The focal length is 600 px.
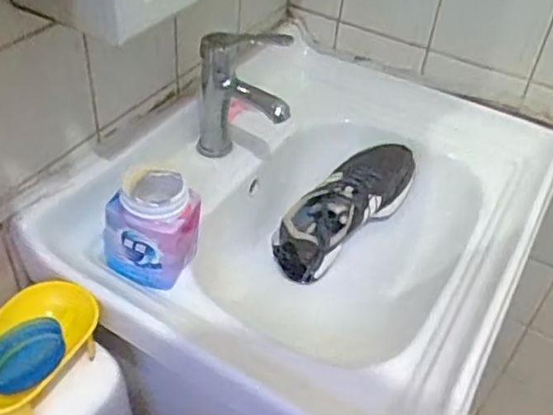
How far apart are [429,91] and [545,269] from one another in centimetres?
36.6

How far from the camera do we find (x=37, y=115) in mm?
661

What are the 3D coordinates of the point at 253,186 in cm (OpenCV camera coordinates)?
(-3.4, -3.2, 88.5)

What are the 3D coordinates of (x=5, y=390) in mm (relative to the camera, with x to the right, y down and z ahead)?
(-246, 166, 540)

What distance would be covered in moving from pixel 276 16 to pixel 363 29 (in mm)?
162

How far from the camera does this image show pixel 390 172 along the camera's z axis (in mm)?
900

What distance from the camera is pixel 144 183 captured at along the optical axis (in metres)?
0.665

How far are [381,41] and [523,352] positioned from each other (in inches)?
26.48

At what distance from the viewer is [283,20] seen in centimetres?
109.2

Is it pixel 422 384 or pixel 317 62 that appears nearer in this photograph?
pixel 422 384

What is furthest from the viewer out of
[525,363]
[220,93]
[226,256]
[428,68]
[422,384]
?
[525,363]

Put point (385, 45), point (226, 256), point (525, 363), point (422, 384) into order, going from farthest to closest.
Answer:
point (525, 363), point (385, 45), point (226, 256), point (422, 384)

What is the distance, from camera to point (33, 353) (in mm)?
565

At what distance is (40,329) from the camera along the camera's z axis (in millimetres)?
576

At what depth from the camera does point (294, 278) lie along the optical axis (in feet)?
2.927

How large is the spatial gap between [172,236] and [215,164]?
0.264 metres

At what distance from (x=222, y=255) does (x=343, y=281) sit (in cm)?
18.4

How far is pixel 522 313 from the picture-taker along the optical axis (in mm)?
1156

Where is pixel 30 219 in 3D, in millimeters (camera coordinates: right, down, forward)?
(-271, 13, 648)

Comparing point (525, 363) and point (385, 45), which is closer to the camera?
point (385, 45)

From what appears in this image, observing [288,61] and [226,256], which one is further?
[288,61]

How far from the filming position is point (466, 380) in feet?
1.982

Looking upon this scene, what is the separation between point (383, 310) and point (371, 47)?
0.494m
